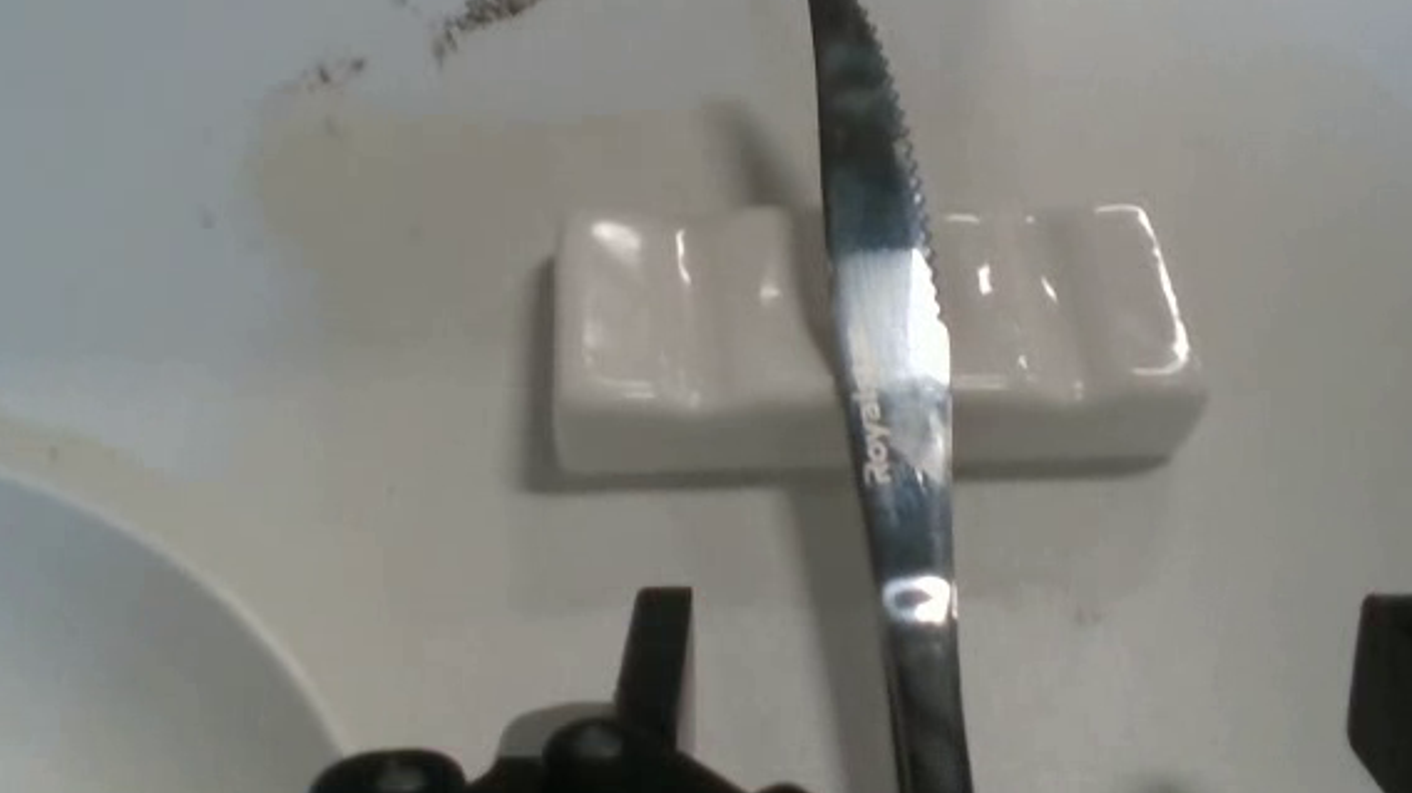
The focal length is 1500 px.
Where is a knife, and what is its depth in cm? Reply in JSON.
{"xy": [891, 391], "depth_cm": 22.7}
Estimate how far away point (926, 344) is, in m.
0.229
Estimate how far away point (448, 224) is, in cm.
26.0
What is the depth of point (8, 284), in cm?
24.7
